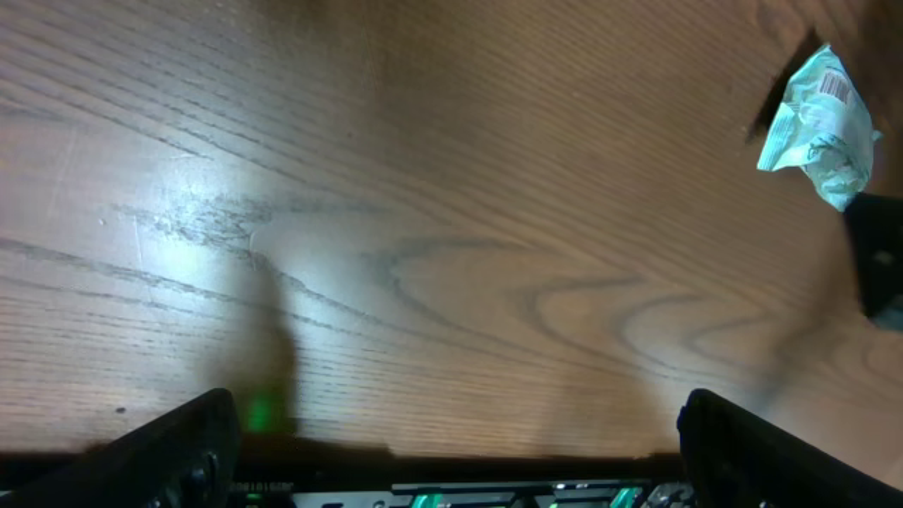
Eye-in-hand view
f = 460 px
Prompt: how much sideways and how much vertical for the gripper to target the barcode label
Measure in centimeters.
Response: right: 24.9; up: 4.1

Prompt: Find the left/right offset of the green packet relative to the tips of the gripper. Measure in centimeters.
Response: right: 24.5

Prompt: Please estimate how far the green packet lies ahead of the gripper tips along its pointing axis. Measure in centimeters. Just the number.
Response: 23.5

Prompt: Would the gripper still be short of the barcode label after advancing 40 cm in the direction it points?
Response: no

